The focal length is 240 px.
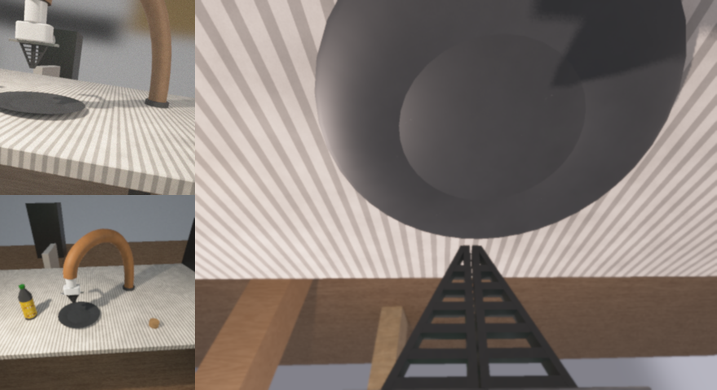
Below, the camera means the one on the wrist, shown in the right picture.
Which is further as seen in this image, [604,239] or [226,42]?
[604,239]

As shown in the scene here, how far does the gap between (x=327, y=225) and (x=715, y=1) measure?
0.343 m

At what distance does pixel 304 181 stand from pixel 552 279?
6.283ft

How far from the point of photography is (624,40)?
136 millimetres

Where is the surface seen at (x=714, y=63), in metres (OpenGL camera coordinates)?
(0.167, 0.085, -0.157)

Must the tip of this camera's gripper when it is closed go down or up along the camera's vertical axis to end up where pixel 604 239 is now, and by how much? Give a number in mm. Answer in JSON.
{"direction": "down", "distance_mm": 27}

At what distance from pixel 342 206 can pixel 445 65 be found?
0.171m

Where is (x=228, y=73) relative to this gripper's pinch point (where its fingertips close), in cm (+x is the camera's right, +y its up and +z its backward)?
(-15.1, 10.6, -2.3)

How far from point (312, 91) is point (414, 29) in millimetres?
83

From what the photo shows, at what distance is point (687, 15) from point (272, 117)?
0.886ft

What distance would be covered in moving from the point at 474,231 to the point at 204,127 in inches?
9.40

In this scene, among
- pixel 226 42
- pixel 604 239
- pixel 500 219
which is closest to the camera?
pixel 226 42

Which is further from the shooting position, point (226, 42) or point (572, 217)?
point (572, 217)

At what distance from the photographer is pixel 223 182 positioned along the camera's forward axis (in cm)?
21.8

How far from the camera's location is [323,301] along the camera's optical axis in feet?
6.483

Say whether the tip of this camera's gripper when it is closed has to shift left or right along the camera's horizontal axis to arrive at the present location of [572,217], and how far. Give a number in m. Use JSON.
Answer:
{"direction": "right", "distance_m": 0.120}

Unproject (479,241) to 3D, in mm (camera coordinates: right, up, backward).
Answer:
(28, -57, -297)

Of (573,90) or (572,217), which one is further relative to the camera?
(572,217)

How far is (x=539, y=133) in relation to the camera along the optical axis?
0.608 ft

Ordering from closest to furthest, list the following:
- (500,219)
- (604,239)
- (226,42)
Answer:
(226,42), (500,219), (604,239)

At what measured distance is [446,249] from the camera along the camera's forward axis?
309 mm

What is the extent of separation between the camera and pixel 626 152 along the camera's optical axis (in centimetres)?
18.9

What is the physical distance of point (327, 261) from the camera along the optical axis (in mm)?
321

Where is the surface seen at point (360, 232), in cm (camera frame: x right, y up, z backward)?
(-11.0, -4.3, -27.8)

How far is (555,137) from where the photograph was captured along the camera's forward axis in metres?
0.189

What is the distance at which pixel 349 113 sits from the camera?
161 mm

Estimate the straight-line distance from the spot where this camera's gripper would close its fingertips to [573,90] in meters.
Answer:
0.126
